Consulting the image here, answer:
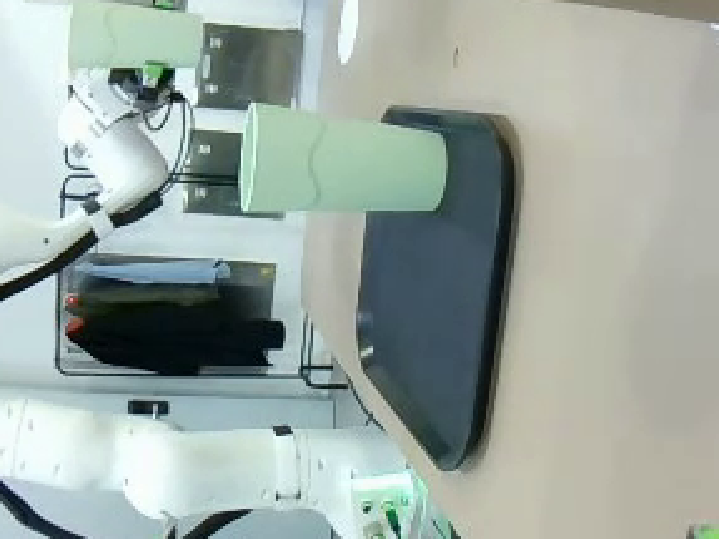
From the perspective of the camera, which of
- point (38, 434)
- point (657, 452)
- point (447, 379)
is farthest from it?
point (38, 434)

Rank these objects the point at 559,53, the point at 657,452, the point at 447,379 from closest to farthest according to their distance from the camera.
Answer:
the point at 657,452 → the point at 559,53 → the point at 447,379

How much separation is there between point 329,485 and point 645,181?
81.4 cm

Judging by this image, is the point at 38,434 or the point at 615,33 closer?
the point at 615,33

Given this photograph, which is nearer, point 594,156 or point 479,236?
point 594,156

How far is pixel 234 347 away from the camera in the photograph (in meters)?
4.60

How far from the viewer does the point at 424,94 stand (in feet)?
2.64

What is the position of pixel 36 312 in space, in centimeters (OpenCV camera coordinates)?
(-162.2, 20.4, 436.5)

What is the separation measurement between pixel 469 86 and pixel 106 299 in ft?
12.99

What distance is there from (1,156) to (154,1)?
1059 mm

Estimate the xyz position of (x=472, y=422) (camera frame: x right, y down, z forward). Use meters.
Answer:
(0.078, 0.106, 0.622)

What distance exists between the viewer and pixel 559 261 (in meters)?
0.53

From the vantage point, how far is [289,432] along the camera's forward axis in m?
1.19

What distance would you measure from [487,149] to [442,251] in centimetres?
11.4

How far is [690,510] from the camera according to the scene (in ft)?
1.26

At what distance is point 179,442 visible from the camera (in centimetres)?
110.9

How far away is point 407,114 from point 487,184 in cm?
19.0

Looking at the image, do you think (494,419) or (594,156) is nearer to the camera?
(594,156)

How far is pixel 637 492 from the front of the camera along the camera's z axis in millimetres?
430

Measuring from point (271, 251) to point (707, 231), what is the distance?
426.4 cm

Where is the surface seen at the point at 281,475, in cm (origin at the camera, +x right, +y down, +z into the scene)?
(-10.2, 26.4, 114.9)

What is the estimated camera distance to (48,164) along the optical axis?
4.25m

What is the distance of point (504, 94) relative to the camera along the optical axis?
0.63m
